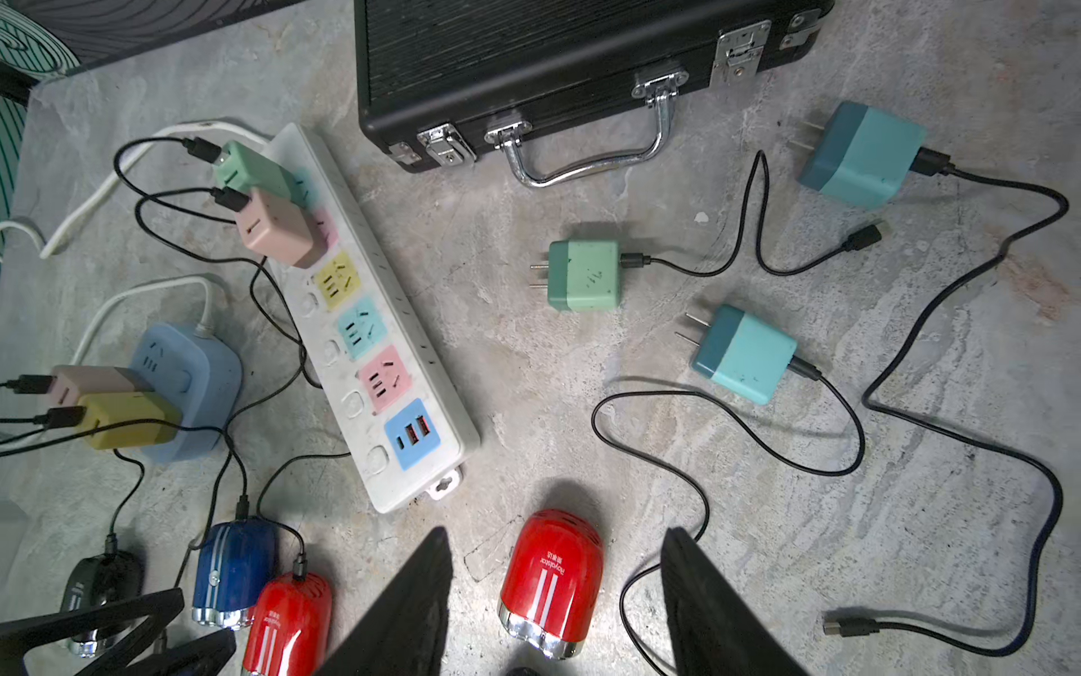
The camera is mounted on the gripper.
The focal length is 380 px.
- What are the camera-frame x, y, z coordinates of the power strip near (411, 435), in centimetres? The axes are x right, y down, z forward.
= [-9.4, 6.4, 25.9]
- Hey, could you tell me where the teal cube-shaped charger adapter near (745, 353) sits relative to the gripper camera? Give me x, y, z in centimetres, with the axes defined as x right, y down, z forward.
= [11.2, 1.0, 21.8]
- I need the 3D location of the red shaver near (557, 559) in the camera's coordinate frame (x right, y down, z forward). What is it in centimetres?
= [0.5, 12.4, 22.4]
